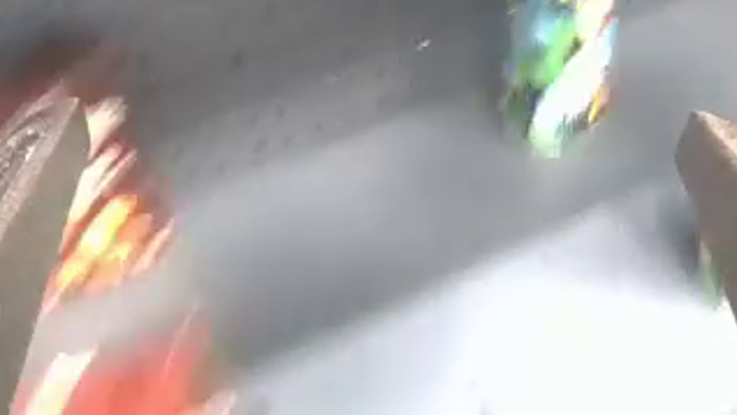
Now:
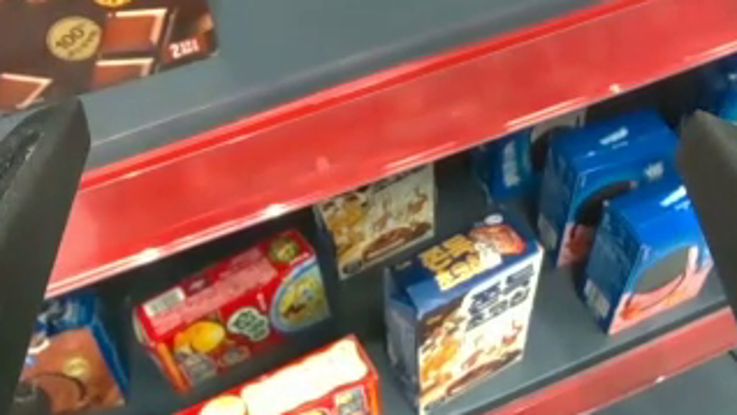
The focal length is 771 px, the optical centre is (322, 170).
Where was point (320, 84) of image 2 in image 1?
out of view
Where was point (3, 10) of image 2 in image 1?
out of view
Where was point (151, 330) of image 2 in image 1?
out of view
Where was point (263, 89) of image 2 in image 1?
out of view
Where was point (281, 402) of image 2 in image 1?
out of view
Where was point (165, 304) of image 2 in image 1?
out of view
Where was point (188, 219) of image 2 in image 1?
out of view
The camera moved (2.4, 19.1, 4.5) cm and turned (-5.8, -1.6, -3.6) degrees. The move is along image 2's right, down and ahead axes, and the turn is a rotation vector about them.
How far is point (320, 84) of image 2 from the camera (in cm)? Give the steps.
Same point in image 1: out of view, so can't triangulate
Depth by eye: about 27.9 cm
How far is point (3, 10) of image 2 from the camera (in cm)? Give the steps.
Same point in image 1: out of view, so can't triangulate
Depth by eye: about 24.3 cm
